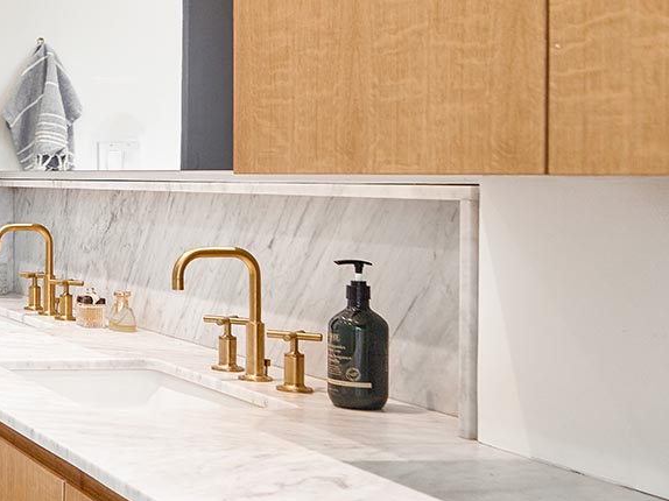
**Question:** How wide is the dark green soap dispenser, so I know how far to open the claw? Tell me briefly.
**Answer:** 8 cm wide.

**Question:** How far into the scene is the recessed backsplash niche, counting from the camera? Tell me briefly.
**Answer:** It's 346 cm away.

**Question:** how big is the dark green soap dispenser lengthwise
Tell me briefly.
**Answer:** I'd guess 20 cm.

